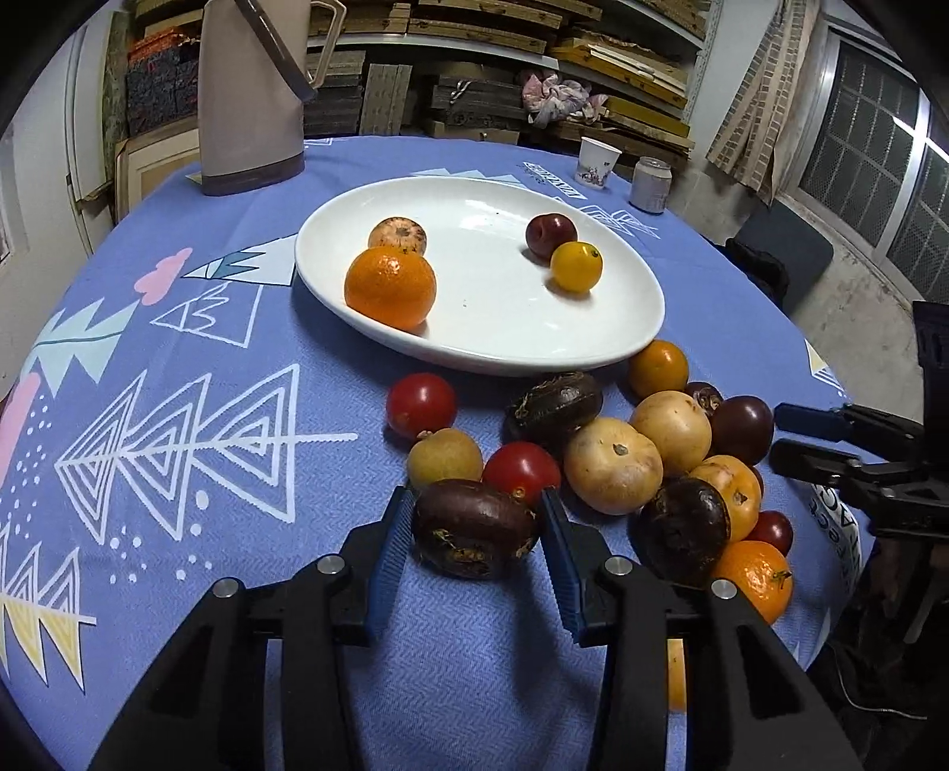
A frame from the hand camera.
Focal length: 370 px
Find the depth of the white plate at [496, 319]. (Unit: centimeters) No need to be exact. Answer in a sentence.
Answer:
The white plate at [496, 319] lies at roughly 22 cm from the camera.
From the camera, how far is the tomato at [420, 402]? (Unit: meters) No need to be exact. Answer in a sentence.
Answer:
From where the picture was taken, the tomato at [420, 402] is about 0.14 m away.
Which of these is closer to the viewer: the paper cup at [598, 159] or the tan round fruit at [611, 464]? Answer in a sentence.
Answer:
Looking at the paper cup at [598, 159] and the tan round fruit at [611, 464], what sits nearer the lens is the tan round fruit.
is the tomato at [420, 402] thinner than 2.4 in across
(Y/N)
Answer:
Y
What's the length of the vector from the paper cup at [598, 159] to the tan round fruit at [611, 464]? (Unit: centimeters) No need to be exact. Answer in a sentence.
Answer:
The straight-line distance between the paper cup at [598, 159] and the tan round fruit at [611, 464] is 57 cm.
